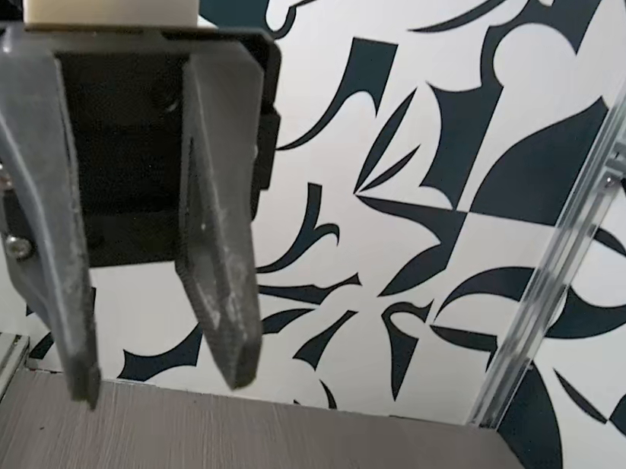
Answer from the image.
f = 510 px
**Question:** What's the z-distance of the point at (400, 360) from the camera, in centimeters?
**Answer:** I'd estimate 83.9 centimeters.

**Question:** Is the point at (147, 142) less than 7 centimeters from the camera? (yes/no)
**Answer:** No.

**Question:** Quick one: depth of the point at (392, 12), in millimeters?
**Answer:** Depth: 653 millimeters.

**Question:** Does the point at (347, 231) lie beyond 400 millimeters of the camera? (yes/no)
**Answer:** Yes.

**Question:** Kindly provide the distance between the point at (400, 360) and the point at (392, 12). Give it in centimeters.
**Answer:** My estimate is 47.3 centimeters.

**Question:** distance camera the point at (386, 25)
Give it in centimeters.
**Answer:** About 65.6 centimeters from the camera.

